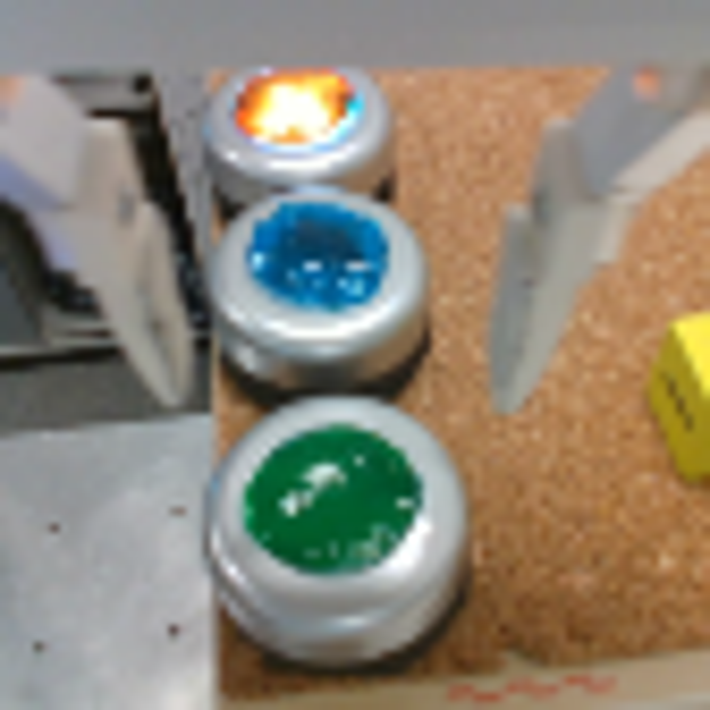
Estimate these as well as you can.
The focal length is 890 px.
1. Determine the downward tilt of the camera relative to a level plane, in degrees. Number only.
53
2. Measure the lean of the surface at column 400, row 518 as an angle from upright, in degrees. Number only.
74
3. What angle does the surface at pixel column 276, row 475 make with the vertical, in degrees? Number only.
73
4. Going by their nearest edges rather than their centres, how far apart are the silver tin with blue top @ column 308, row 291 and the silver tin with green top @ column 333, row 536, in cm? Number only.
1.4
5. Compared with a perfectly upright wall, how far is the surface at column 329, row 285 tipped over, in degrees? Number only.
75
